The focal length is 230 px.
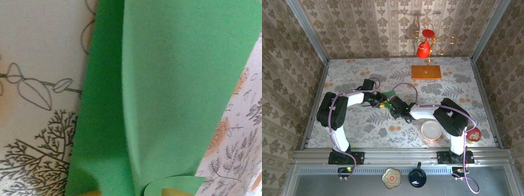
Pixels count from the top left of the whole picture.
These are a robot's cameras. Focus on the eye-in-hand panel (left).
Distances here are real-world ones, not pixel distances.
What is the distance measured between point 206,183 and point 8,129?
0.531 feet

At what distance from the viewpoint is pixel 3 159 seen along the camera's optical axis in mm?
63

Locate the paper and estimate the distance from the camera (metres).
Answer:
(174,79), 0.095 metres

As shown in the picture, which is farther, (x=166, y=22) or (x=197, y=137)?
(x=197, y=137)

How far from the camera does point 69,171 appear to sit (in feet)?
0.262

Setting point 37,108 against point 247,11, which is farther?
point 247,11

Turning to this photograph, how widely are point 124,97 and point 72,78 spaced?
0.067 feet

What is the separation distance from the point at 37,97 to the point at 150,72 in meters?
0.040

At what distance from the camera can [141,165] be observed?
10.2 cm

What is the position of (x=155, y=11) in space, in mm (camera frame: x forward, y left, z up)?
(77, -8, 27)

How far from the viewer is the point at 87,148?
0.262 feet

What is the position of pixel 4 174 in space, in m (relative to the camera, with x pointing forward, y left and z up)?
(0.065, 0.036, -0.022)

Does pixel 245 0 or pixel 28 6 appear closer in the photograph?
pixel 28 6

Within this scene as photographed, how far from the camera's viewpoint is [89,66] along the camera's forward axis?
0.070 m

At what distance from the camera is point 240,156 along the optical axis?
212mm

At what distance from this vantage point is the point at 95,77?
7.2 centimetres

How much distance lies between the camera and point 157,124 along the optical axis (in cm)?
9.9
